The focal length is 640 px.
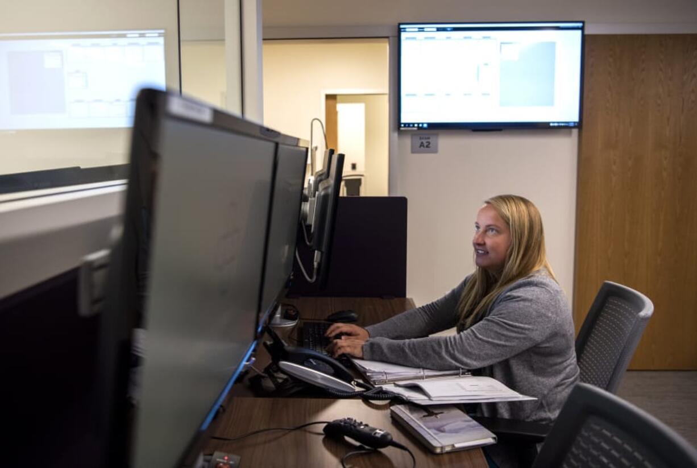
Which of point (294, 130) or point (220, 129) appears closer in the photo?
point (220, 129)

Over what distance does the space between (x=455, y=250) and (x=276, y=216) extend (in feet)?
9.14

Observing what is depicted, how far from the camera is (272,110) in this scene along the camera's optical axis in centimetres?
600

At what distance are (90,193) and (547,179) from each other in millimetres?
3373

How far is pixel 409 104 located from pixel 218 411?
3.13m

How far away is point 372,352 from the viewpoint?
172 centimetres

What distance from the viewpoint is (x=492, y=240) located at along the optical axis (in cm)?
194

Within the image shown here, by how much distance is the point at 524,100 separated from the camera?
3.84 meters

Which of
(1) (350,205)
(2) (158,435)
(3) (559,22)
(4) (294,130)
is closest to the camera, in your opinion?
(2) (158,435)

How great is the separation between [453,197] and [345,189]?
121 inches

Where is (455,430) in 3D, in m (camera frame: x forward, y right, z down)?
(1.24, 0.21, 0.38)

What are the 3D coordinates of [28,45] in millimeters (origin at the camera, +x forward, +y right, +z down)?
(1554, -779, -459)

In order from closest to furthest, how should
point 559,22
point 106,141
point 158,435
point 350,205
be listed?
point 158,435, point 106,141, point 350,205, point 559,22

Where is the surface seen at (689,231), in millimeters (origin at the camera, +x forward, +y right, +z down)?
(3959, 2113, -18)

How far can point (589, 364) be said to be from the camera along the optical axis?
1.92 metres

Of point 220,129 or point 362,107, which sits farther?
point 362,107

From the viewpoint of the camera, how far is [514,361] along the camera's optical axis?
1.75 metres

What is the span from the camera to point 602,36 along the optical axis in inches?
151

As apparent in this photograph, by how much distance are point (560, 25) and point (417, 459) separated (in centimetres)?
331

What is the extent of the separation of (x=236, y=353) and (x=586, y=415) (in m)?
0.59

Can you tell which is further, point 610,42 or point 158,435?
point 610,42

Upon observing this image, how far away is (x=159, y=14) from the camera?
239 cm

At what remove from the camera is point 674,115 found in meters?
3.90
